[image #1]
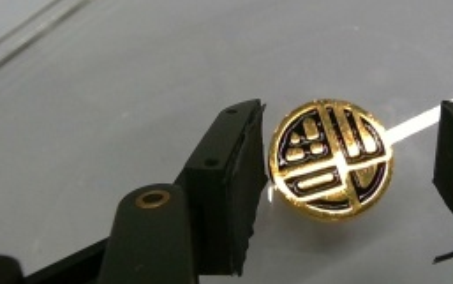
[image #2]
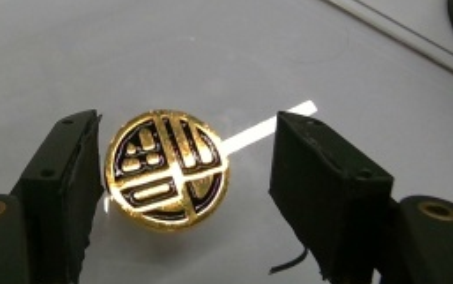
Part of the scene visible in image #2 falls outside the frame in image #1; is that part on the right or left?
right
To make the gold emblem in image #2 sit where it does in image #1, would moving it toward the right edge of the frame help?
yes
